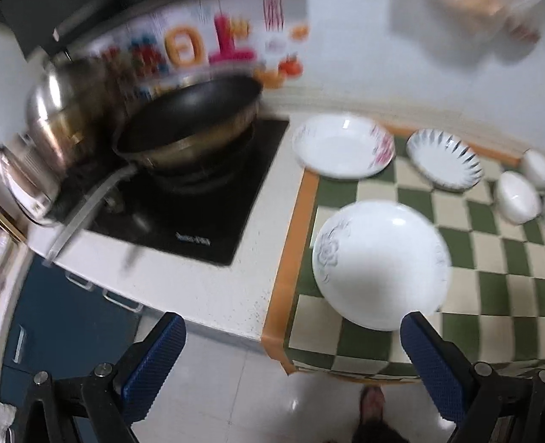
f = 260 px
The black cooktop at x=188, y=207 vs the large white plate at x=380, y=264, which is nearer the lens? the large white plate
